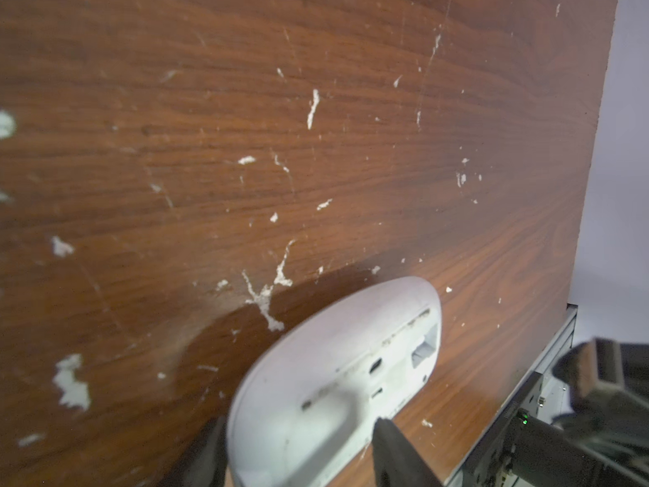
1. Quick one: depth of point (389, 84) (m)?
0.126 meters.
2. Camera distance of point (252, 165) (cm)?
8.8 centimeters.
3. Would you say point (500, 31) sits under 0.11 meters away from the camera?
No.
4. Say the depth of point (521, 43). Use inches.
8.2 inches.
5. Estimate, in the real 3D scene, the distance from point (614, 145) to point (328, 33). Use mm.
548 millimeters.
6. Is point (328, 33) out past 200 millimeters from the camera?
No.
